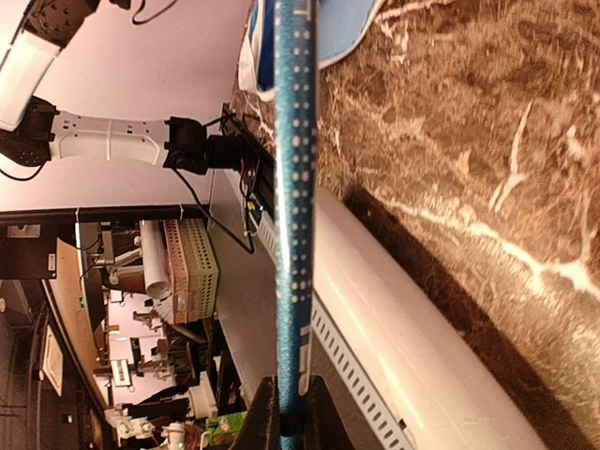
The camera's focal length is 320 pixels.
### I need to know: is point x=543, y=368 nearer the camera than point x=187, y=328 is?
yes

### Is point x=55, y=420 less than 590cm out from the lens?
yes

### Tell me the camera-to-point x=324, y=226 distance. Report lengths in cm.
25.5cm

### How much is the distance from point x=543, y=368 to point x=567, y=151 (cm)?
12.5cm

